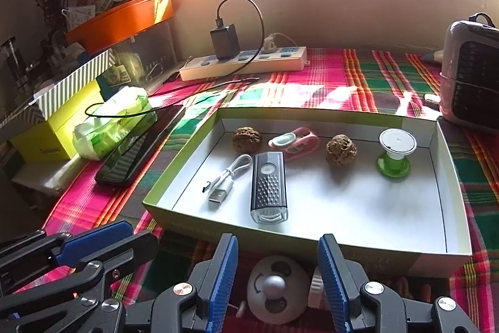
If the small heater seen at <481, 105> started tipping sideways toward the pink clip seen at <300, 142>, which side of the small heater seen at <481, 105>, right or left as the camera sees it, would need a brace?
left

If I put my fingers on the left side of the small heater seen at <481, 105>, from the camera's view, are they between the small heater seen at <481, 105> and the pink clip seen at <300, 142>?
yes

